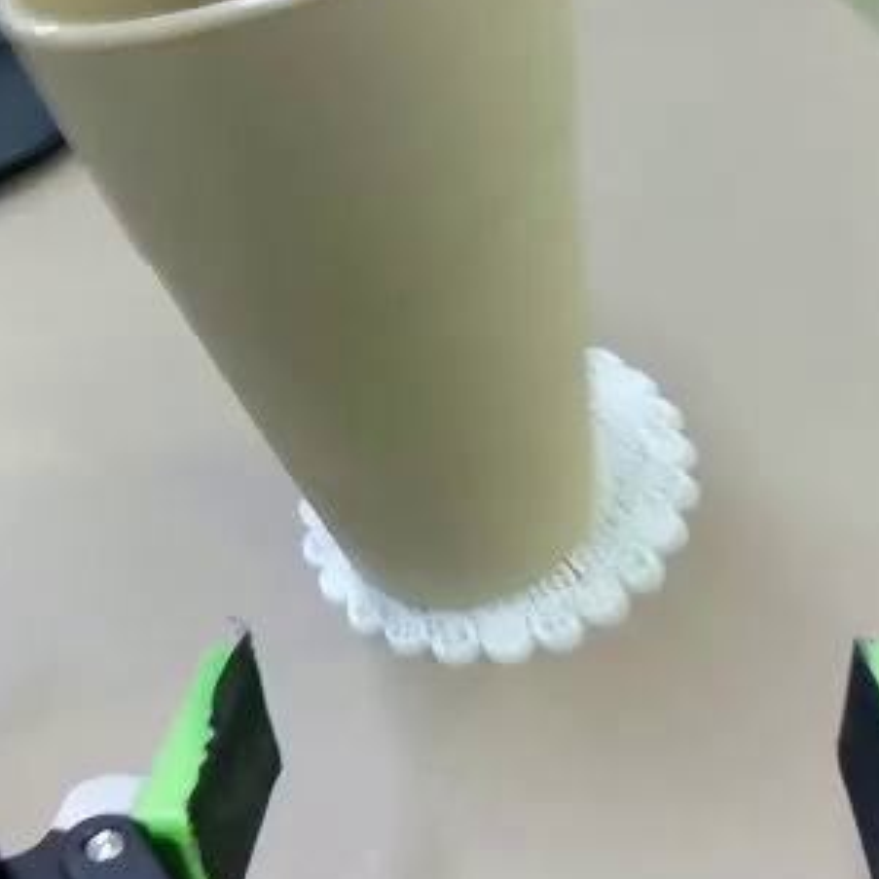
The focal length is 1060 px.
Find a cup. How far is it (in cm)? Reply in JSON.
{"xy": [287, 30], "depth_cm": 11.6}
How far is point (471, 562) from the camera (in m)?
0.22
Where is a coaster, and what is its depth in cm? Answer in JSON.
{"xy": [646, 454], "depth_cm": 25.9}
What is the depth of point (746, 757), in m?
0.20
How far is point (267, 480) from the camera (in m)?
0.27
